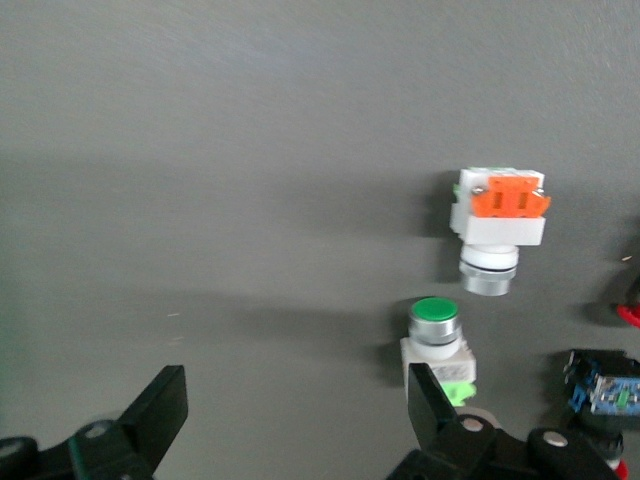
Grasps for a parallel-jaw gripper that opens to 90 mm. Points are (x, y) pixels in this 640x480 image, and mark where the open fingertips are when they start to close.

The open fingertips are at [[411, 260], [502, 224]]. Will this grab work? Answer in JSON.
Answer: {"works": false, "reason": "finger_hits_object"}

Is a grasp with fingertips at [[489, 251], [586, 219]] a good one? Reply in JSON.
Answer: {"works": false, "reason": "finger_hits_object"}

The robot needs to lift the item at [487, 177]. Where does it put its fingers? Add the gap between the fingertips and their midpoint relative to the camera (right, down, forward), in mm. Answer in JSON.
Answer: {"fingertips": [[413, 222], [563, 217]], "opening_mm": 80, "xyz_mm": [89, -13, 209]}

